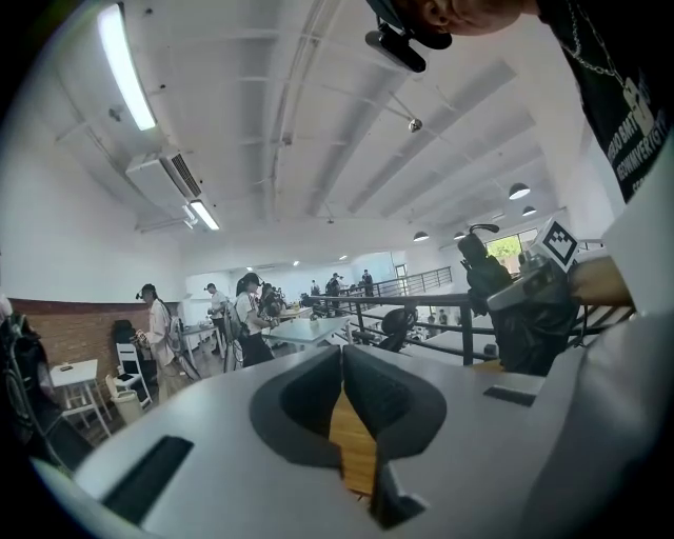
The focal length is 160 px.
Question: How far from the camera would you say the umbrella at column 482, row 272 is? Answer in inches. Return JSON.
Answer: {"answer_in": 8.6}

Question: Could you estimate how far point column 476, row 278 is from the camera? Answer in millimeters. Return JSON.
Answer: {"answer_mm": 232}

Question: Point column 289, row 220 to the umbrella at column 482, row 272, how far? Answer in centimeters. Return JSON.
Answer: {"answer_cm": 477.6}

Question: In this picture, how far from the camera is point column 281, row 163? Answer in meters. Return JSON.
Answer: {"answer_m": 2.422}

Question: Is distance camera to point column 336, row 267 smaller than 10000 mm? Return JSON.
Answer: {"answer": true}

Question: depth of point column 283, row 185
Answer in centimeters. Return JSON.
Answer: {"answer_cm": 309.7}

